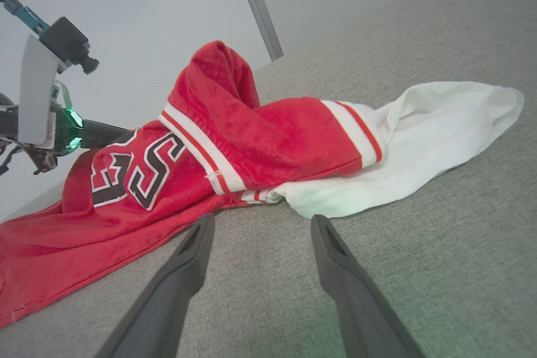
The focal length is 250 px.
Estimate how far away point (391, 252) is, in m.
0.124
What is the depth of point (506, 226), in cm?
11.3
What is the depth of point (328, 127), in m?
0.148
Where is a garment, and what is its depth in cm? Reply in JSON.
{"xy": [451, 116], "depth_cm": 14.6}
